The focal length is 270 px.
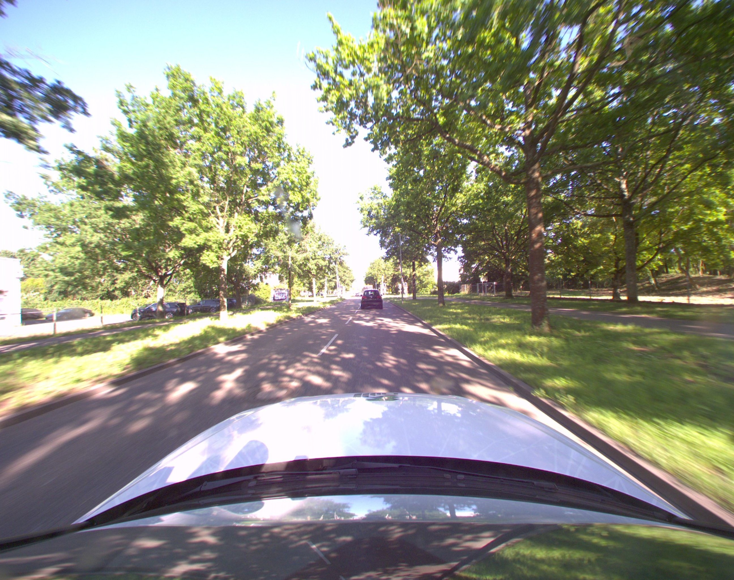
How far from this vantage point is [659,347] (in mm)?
5711

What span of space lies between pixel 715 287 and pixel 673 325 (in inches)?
1074

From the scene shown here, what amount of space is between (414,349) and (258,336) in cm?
645

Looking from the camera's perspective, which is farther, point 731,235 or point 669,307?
point 731,235

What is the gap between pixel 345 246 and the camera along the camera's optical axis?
36528 millimetres

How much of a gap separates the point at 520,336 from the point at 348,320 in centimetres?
850

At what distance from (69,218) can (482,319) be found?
73.4 feet

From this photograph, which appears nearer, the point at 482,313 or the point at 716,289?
the point at 482,313

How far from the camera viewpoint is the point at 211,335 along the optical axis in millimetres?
9818

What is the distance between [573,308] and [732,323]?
20.6 feet

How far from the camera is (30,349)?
317 inches

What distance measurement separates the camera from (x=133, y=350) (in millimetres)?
7529

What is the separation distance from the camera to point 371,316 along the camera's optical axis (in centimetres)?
1621

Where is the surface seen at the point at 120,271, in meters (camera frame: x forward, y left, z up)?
(16.93, 15.54, 1.03)

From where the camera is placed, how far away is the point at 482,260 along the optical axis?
32.9 metres

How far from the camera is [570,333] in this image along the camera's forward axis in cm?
721

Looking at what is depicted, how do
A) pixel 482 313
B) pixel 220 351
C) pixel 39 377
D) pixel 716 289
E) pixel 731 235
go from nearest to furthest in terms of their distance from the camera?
1. pixel 39 377
2. pixel 220 351
3. pixel 482 313
4. pixel 731 235
5. pixel 716 289

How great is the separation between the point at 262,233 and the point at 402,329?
360 inches

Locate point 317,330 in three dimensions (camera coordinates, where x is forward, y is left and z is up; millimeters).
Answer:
(11345, 2282, -1697)

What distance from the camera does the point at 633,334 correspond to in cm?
671

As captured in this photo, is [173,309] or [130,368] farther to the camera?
[173,309]

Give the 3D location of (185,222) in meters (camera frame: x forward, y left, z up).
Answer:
(9.87, 6.69, 2.34)

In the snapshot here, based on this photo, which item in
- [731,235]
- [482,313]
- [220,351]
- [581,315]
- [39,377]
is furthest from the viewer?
[731,235]
